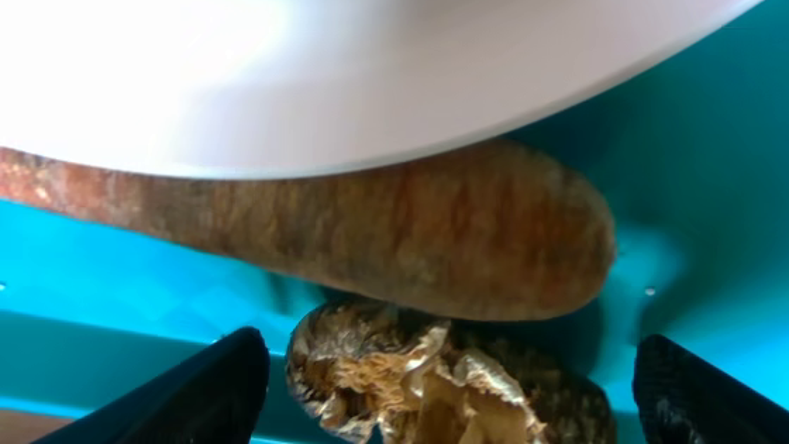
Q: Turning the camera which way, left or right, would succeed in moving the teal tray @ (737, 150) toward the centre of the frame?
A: Right.
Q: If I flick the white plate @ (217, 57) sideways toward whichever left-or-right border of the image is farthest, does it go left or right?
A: Right.
